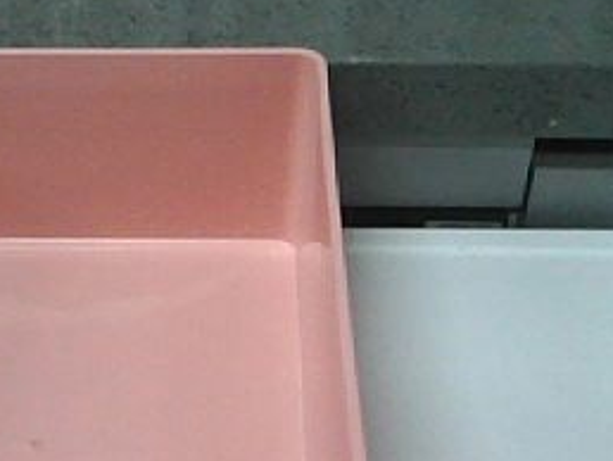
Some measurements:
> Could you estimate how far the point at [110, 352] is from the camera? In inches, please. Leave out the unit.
20.1
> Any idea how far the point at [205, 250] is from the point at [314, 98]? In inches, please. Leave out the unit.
4.0
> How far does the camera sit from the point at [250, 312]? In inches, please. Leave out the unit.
21.2
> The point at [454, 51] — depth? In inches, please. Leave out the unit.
22.0
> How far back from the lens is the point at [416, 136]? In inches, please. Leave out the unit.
22.8
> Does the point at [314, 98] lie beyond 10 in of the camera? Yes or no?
Yes
